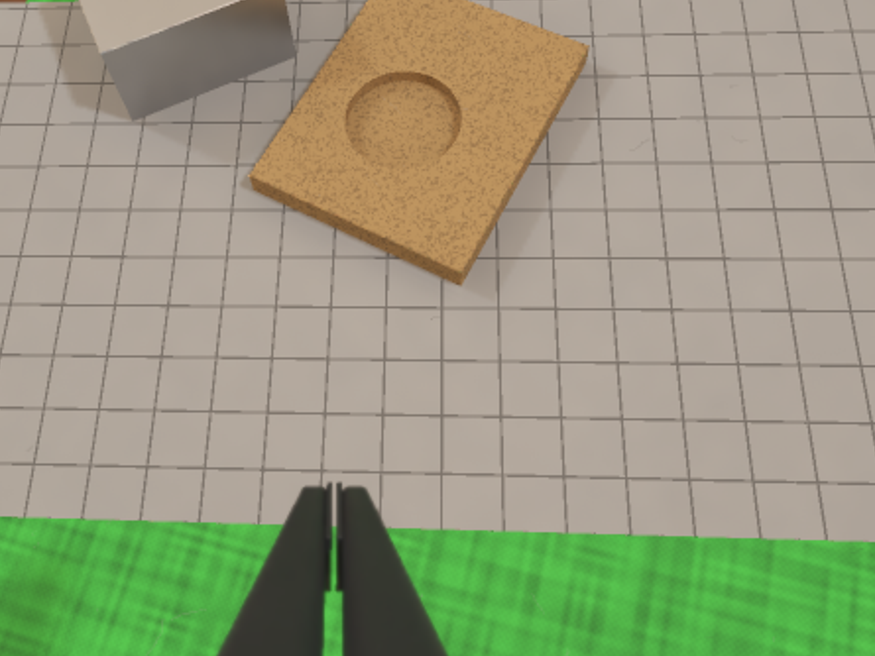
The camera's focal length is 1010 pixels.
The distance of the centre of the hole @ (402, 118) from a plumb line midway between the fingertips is 19 centimeters.
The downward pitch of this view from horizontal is 68°.
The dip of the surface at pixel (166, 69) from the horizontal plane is 90°.
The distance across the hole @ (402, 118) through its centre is 5 centimeters.
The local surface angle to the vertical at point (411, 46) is 90°.
